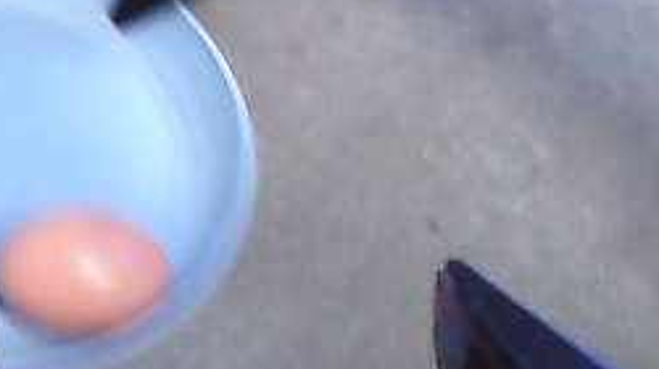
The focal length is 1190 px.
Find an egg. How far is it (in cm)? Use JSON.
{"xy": [80, 272], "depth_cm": 47.2}
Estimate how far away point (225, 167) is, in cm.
52.5
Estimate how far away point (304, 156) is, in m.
0.638
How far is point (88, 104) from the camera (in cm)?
53.3
